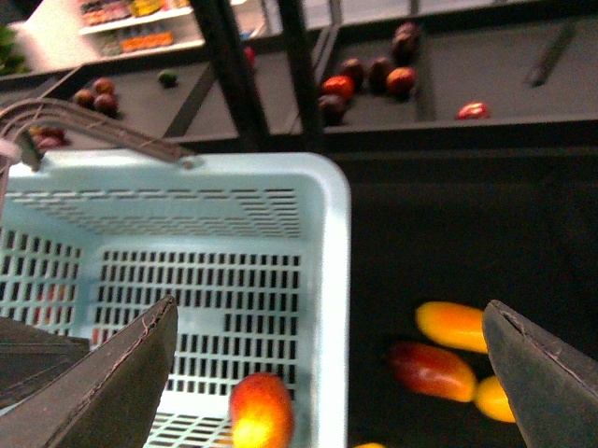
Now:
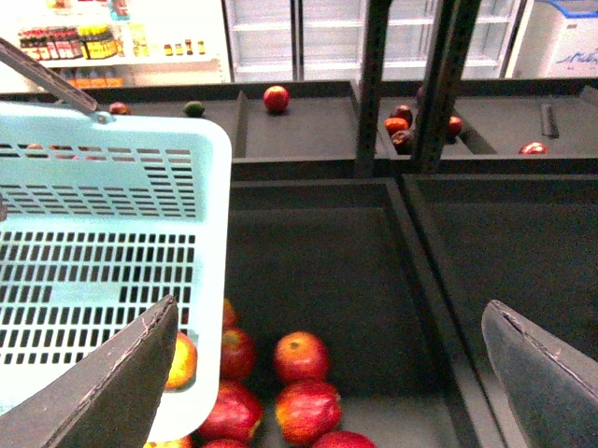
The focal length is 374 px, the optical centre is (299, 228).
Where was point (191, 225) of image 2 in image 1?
[294, 244]
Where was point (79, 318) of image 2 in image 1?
[187, 346]
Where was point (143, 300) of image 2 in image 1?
[248, 330]
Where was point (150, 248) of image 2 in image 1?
[252, 271]
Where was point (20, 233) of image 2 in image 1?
[125, 253]
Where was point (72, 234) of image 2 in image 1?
[173, 254]
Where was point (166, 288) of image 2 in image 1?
[271, 318]
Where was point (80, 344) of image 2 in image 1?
[191, 374]
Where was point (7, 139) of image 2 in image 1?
[97, 186]
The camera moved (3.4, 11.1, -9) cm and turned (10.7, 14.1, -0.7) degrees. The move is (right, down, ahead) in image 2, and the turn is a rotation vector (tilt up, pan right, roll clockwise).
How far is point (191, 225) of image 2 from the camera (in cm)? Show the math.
In image 1: (294, 244)
Lens distortion: small
Without the rotation = (294, 244) rotated by (-10.7, -14.1, 0.7) degrees = (197, 317)
Shift in y = 317 - 225 = 92 px
Pixels from centre = 317 - 228 = 89 px
Depth = (focal length × move down - pixels from centre × move ahead) / shift = (374 × 11.1 - 89 × (-9)) / 92 = (4151.4 - (-801)) / 92 = 4952.4 / 92 = 53.8 cm
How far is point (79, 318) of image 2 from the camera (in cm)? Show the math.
In image 1: (187, 346)
Lens distortion: small
Without the rotation = (187, 346) rotated by (-10.7, -14.1, 0.7) degrees = (58, 447)
Shift in y = 447 - 318 = 129 px
Pixels from centre = 447 - 228 = 219 px
Depth = (focal length × move down - pixels from centre × move ahead) / shift = (374 × 11.1 - 219 × (-9)) / 129 = (4151.4 - (-1971)) / 129 = 6122.4 / 129 = 47.5 cm
